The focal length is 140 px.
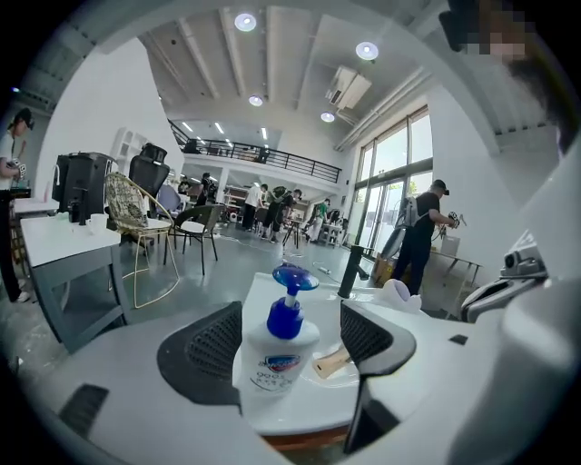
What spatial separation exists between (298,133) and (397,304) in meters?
6.73

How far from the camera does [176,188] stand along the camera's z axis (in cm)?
356.3

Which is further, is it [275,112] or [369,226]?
[275,112]

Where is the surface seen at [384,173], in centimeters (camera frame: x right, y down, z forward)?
(273.7, -180.7, 345.9)

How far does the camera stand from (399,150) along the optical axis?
9.665 ft

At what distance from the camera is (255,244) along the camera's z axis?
2747mm

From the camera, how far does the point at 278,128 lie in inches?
201.24

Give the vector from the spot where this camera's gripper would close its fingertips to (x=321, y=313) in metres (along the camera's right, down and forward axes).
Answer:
(0.077, 0.179, 0.253)

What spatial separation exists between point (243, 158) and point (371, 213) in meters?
5.56

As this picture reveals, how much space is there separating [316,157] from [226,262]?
578.2 cm

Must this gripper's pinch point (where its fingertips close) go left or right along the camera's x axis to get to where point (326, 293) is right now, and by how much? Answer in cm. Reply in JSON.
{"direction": "right", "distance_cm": 10.5}

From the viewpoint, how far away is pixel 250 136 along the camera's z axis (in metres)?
5.24

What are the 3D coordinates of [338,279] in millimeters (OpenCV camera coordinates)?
(657, 654, 1881)

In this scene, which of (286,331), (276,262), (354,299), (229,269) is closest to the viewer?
(286,331)

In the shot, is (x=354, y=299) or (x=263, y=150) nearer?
(x=354, y=299)

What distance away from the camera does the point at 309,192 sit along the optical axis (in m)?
6.10

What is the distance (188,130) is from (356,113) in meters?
7.21

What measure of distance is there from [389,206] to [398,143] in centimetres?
194.5

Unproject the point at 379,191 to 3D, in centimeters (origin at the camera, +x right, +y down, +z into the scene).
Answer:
(270.2, -135.4, 378.7)

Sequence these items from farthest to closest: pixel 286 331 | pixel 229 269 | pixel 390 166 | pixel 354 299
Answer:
pixel 390 166 → pixel 229 269 → pixel 354 299 → pixel 286 331

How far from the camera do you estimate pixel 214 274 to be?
48.46 inches

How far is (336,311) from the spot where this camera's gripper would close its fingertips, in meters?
0.35

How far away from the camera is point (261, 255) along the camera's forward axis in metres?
2.19

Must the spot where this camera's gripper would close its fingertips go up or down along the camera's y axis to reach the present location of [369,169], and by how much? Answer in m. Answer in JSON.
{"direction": "up", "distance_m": 2.416}

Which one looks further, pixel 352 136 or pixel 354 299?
pixel 352 136

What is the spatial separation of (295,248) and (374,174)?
3688 millimetres

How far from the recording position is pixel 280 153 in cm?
542.9
